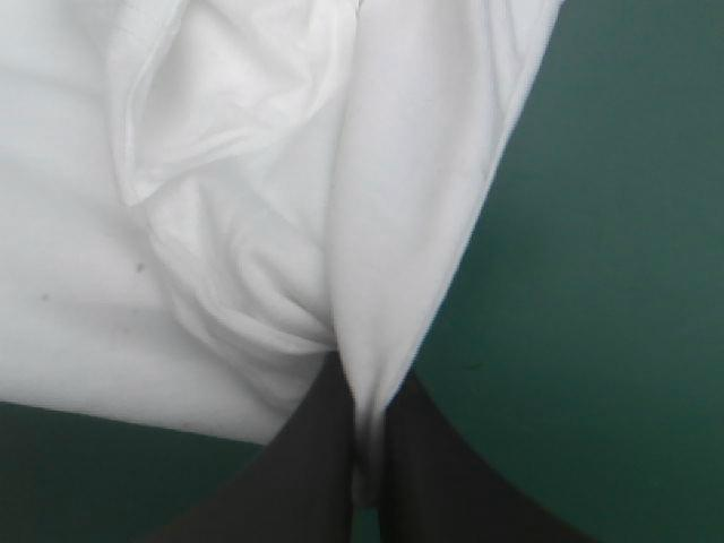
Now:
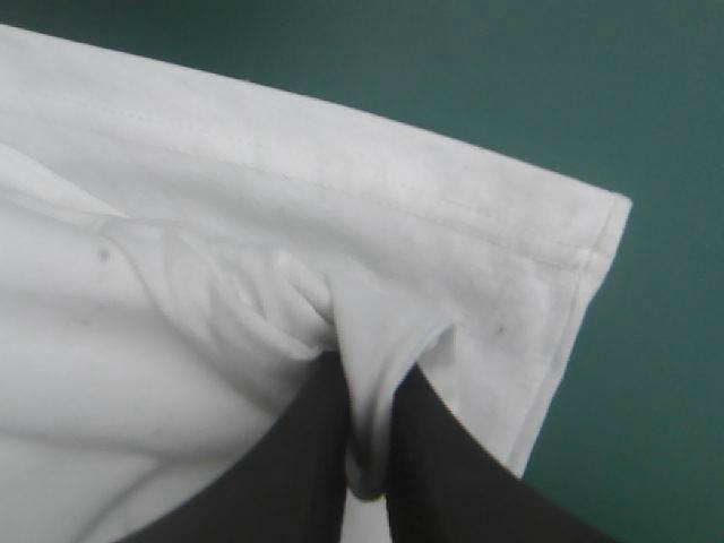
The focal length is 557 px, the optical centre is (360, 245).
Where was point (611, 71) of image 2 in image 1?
out of view
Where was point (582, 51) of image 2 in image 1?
out of view
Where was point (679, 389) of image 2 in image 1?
out of view
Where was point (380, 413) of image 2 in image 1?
moved
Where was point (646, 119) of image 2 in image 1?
out of view
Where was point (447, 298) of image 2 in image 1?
out of view
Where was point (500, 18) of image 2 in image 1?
out of view
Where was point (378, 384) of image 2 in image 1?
moved
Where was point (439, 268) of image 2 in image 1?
out of view
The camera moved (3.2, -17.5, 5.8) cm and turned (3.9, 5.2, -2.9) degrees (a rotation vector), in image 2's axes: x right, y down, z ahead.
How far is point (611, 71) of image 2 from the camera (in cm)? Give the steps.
Same point in image 1: out of view, so can't triangulate
Depth by eye ~ 14.7 cm
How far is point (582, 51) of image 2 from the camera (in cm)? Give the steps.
Same point in image 1: out of view, so can't triangulate
Depth by eye ~ 14.7 cm
